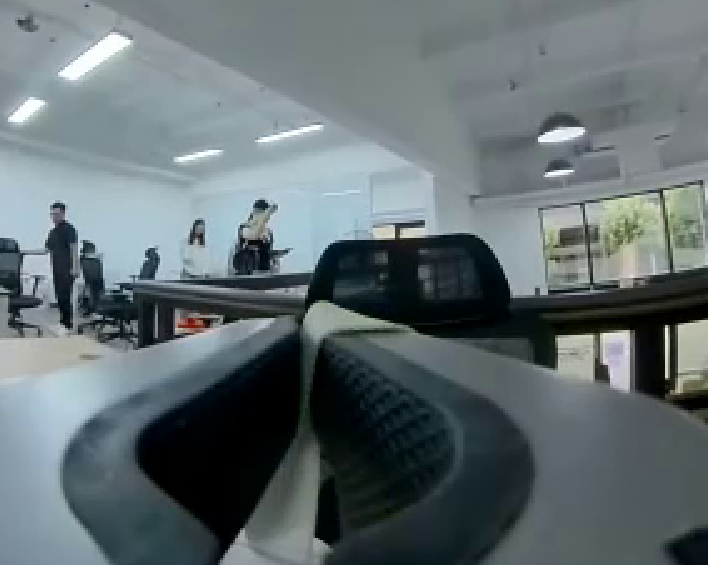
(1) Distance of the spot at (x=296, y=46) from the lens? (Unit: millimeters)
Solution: around 2022 mm
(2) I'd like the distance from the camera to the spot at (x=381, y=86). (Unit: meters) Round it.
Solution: around 3.07 m
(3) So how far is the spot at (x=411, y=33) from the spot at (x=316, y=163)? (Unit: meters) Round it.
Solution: around 2.60 m
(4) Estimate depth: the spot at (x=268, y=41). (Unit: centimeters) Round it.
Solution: around 180 cm
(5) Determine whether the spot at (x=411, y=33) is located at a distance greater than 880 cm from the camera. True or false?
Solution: false
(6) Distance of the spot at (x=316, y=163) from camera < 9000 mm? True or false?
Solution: true
